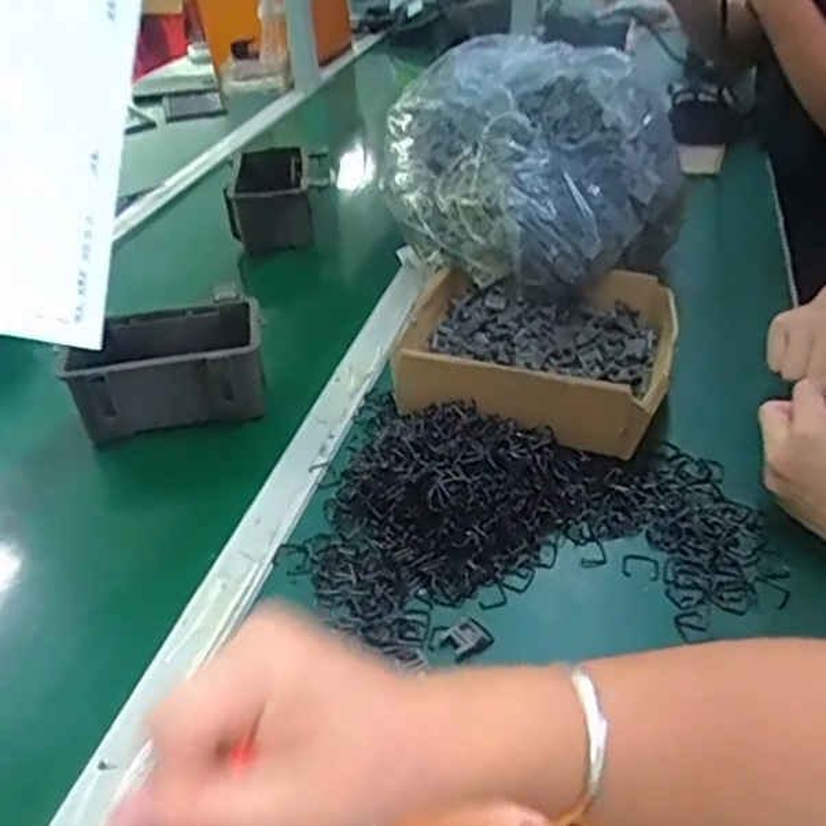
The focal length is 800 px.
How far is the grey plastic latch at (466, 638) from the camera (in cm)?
53.0
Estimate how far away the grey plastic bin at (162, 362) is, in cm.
74.1
